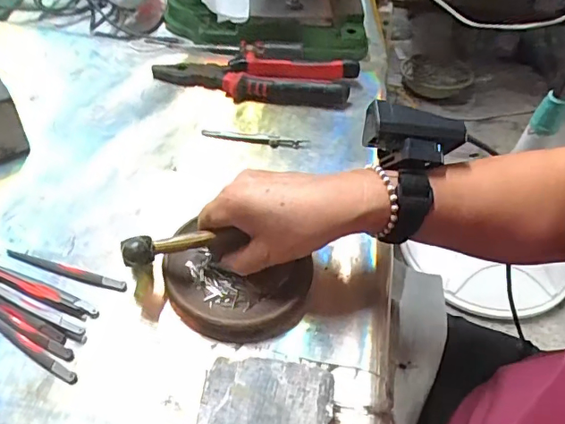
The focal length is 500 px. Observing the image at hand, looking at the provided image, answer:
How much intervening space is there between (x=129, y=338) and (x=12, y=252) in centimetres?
12.7

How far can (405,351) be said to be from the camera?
1.429 ft

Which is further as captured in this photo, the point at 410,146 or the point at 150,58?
the point at 150,58

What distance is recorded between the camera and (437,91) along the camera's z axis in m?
1.46

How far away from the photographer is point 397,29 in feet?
5.43

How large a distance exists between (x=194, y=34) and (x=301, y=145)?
0.25 metres

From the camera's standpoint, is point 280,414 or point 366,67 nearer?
point 280,414

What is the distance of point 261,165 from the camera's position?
487 mm

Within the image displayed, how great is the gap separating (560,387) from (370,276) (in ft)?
0.58

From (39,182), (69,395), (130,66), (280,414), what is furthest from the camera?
(130,66)

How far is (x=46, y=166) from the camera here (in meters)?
0.48

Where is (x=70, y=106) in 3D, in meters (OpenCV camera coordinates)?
(-0.227, -0.113, 0.538)

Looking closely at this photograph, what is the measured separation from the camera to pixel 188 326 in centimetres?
38.0

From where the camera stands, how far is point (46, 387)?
33.7cm

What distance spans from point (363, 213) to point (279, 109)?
0.795ft

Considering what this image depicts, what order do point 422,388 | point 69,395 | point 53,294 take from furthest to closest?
point 422,388 → point 53,294 → point 69,395

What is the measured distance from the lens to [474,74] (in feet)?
5.00

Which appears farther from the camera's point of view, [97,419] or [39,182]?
[39,182]

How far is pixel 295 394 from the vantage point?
0.31m

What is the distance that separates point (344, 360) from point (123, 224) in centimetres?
21.6

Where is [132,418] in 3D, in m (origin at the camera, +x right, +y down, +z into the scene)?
(-0.097, 0.134, 0.328)

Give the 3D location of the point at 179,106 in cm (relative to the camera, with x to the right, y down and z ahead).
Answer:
(-11.0, -11.3, 53.6)

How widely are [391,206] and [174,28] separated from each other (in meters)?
0.45
